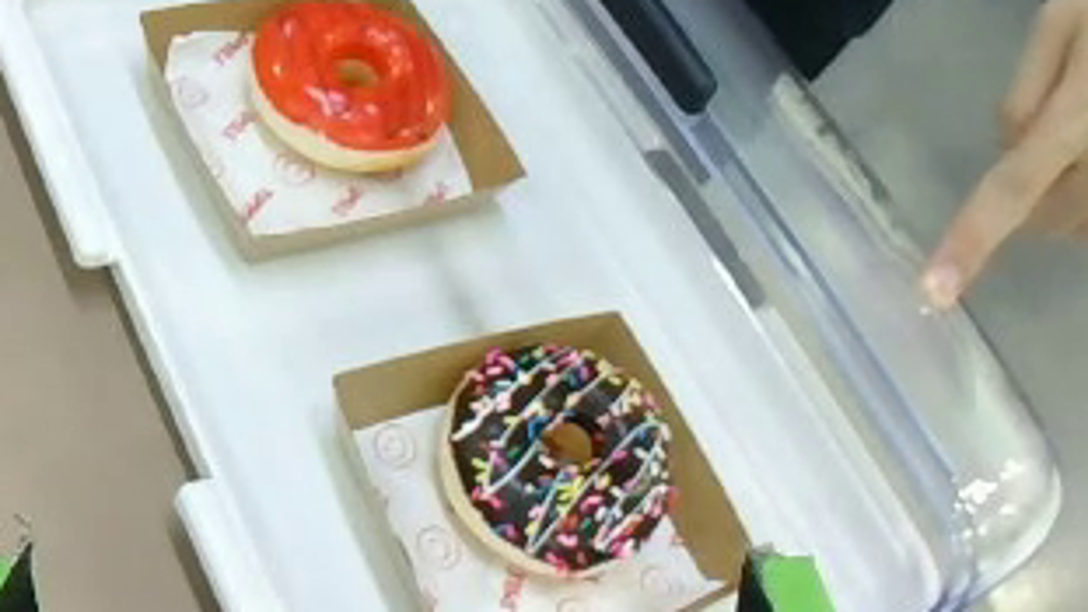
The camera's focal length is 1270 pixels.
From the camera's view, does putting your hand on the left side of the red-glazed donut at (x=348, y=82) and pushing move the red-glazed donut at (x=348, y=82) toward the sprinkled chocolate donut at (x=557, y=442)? Yes.
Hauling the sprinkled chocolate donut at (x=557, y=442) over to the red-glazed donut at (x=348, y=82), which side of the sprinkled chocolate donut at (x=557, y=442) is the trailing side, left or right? Right.
